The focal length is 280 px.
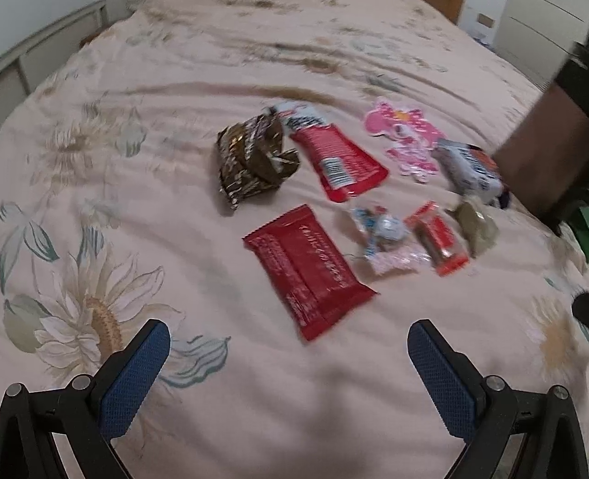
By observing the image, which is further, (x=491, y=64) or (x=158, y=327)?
(x=491, y=64)

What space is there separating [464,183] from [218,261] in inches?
9.28

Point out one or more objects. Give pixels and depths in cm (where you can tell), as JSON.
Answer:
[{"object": "pink character pack", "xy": [407, 143], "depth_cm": 26.1}, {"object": "brown crumpled bag", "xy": [254, 161], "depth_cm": 18.9}, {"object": "long red pouch", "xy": [340, 161], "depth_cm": 23.9}, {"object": "flat red packet", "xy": [308, 268], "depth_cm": 17.7}, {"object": "clear candy bag", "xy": [384, 239]}]

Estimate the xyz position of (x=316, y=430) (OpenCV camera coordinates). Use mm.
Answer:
(13, 104, 128)

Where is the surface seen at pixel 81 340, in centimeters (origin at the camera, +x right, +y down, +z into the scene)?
(-14.0, 6.7, 13.6)

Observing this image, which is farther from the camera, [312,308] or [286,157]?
[286,157]

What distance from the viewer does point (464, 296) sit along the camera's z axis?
0.595ft

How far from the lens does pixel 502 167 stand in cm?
29.2

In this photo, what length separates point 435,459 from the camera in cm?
11.5

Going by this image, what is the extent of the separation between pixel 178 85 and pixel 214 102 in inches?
2.74

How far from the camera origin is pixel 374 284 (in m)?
0.183

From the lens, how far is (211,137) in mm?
245

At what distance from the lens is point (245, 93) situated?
0.957 ft

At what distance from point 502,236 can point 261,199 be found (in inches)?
9.02

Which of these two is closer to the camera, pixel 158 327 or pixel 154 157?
pixel 158 327

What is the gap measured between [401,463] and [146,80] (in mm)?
492

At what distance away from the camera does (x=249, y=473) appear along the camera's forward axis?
0.111 meters

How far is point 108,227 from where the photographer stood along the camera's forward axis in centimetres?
18.0
